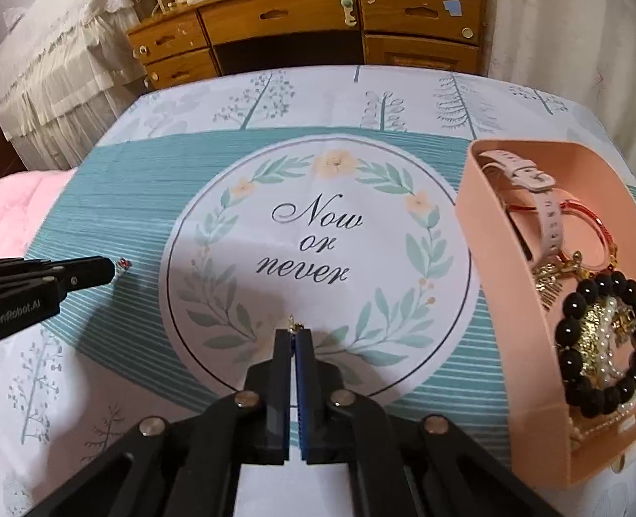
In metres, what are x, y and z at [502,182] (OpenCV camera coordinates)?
(0.122, -0.049, 0.169)

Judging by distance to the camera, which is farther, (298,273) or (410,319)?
(298,273)

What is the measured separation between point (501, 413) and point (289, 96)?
316 millimetres

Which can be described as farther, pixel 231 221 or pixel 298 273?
pixel 231 221

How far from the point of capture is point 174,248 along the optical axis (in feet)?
0.638

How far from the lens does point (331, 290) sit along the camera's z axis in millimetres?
164

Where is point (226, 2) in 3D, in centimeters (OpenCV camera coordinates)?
(-25.2, -77.1, 63.7)

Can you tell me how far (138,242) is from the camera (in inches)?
8.02

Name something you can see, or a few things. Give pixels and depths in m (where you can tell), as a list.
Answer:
- pink tray (484, 234): 0.142 m
- black bead bracelet (603, 344)
- printed wreath circle (320, 264): 0.173 m

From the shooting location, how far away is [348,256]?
0.569 ft

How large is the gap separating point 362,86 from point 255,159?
0.472ft

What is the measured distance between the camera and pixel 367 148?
0.724 feet

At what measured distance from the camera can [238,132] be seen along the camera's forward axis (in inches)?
10.13

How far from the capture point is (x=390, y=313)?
0.500 ft

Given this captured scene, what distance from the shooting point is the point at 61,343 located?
0.539 feet

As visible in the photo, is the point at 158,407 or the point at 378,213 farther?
the point at 378,213

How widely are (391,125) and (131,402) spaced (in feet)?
0.909

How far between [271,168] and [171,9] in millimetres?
1032
